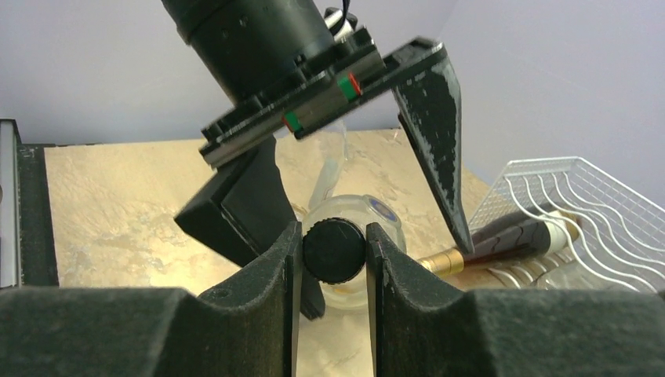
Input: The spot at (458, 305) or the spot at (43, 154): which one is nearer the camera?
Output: The spot at (458, 305)
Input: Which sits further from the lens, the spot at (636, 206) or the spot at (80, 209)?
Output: The spot at (636, 206)
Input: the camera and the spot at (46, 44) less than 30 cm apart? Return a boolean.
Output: False
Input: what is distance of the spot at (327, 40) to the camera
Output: About 14.6 cm
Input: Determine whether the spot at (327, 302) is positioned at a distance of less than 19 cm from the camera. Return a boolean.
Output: False
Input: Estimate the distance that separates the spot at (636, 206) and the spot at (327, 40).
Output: About 54.3 cm
